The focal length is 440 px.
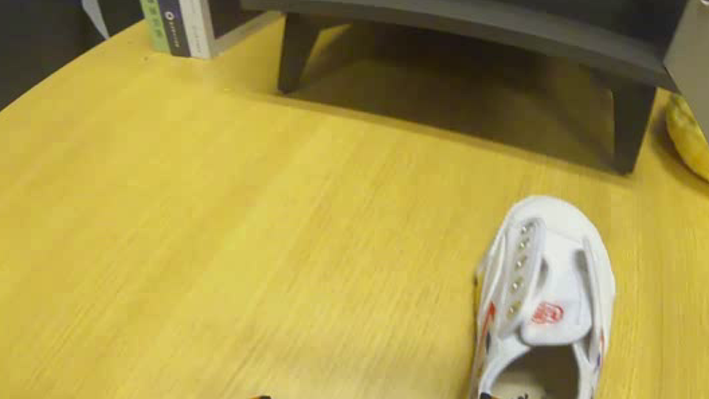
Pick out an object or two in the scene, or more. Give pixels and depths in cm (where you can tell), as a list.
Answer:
- wooden tabletop [185,270]: 28.7 cm
- white shoe [539,327]

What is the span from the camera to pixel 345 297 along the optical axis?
0.891 feet

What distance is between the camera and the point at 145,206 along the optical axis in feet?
1.08

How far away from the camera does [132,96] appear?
446mm

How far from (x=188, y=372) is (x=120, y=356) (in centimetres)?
5.2

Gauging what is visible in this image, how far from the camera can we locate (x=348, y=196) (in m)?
0.33

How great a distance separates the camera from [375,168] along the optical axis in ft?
1.16

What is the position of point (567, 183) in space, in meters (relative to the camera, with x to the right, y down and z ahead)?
(0.172, -0.018, 0.329)

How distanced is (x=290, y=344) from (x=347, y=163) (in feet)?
0.57

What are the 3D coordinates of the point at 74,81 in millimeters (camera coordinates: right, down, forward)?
(-378, -190, 487)

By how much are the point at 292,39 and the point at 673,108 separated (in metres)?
0.37

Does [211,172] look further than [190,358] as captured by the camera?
Yes

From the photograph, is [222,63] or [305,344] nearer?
[305,344]

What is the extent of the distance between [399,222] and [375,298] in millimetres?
70

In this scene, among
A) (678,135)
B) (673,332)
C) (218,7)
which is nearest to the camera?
(673,332)

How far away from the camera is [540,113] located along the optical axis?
39.4cm

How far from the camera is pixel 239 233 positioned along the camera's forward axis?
312 millimetres

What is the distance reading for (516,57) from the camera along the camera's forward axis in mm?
471
